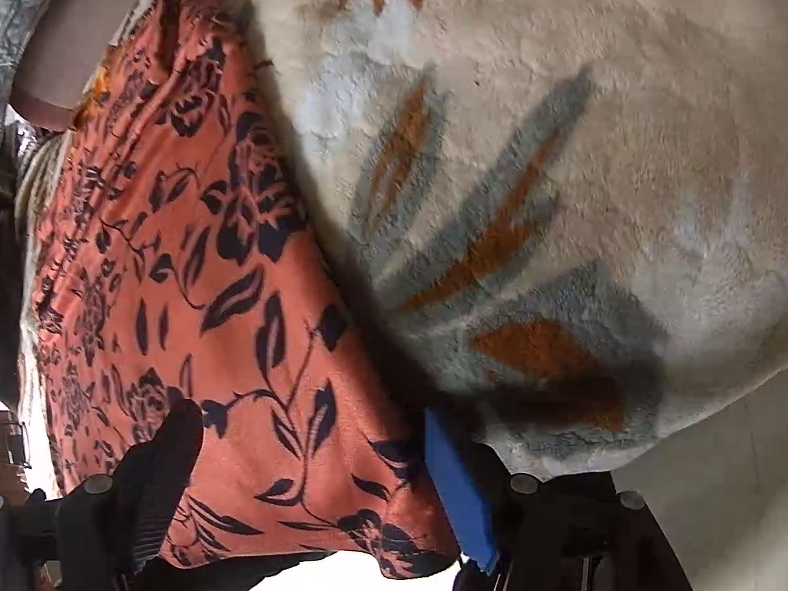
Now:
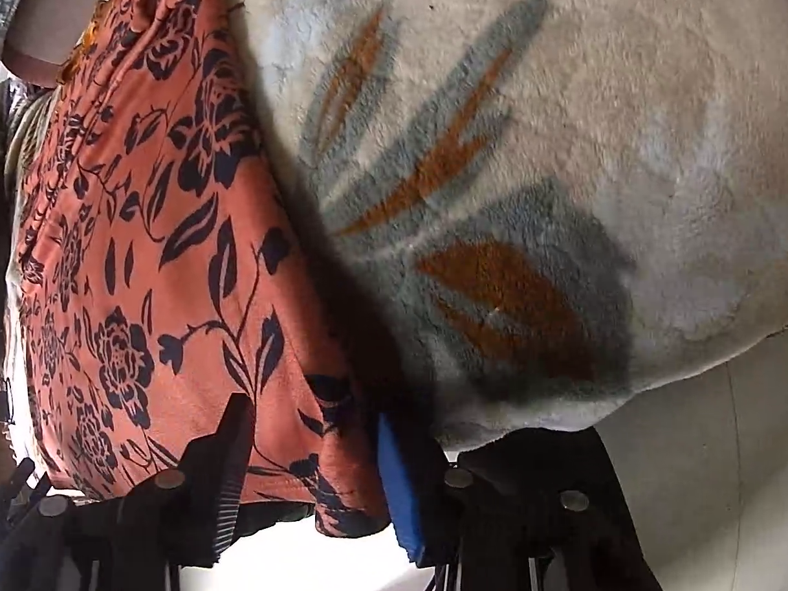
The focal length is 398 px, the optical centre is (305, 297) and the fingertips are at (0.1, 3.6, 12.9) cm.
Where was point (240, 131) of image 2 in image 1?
[286, 205]
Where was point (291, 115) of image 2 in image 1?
[337, 189]
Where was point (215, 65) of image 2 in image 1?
[250, 129]
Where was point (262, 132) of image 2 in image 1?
[306, 202]
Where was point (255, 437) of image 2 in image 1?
[304, 496]
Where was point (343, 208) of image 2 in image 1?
[396, 286]
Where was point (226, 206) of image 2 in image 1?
[273, 279]
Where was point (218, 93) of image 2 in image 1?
[257, 161]
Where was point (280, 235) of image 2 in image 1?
[336, 313]
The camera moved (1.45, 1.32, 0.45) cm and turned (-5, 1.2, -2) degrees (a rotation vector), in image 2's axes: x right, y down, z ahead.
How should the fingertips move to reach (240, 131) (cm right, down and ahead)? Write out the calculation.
Match in image 1: (286, 205)
Lens distortion: too large to triangulate
Depth ≈ 13.0 cm
Right of the camera ≈ -2.3 cm
Down from the camera ≈ -5.8 cm
Offset = (right, down, depth) − fingertips = (-2.3, -5.8, 13.0) − (0.1, 3.6, 12.9) = (-2.4, -9.4, 0.1) cm
Would the fingertips close on that exact spot? no
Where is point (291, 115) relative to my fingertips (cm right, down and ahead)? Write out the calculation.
Match in image 1: (337, 189)
Lens distortion: small
With the camera's turn undone = (337, 189) rotated by (5, -1.2, 2) degrees = (334, 152)
Parallax in x = 334 − 291 = 43 px
Pixels from centre = 334 − 305 = 29 px
Depth = (focal length × move right − pixels from centre × move ahead) ÷ parallax = (398 × 1.45 − 29 × 0.45) ÷ 43 = (577.1 − 13.05) ÷ 43 = 564.05 ÷ 43 = 13.1 cm
Right of the camera ≈ -0.5 cm
Down from the camera ≈ -6.5 cm
Offset = (right, down, depth) − fingertips = (-0.5, -6.5, 13.1) − (0.1, 3.6, 12.9) = (-0.6, -10.1, 0.2) cm
Would the fingertips close on that exact spot? no
